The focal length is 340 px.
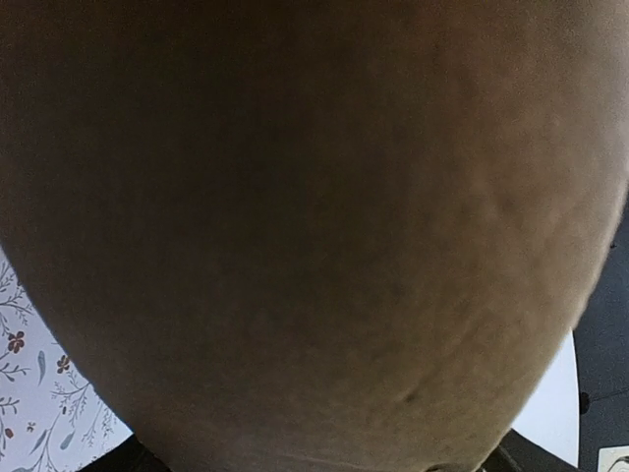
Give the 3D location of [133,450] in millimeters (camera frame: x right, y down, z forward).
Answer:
(-41, 49, 57)

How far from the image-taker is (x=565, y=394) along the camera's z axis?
2.197 feet

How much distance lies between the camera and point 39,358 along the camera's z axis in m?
0.204

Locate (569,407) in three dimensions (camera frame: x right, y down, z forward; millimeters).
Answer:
(691, 472, 646)

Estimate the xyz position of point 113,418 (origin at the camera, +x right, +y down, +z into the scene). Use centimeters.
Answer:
(-23.5, 21.4, 30.0)

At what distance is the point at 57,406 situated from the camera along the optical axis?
8.56 inches

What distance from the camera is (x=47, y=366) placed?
0.695 feet

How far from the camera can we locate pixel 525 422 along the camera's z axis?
1.928ft

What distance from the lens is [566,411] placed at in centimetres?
63.7

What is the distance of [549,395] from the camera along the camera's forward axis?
0.668m

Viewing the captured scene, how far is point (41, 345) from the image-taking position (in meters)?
0.208

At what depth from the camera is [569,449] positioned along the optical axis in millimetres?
540
